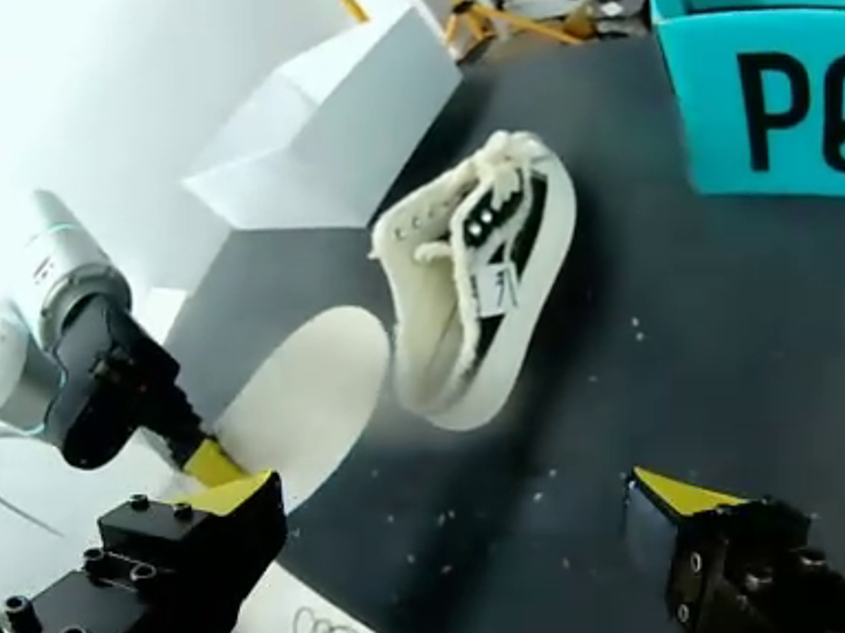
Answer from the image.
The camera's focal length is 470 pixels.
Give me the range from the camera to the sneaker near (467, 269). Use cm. roughly 29.4 cm
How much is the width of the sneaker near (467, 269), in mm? roughly 137 mm
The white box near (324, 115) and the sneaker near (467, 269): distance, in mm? roughly 299 mm
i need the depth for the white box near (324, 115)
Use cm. roughly 46.4 cm
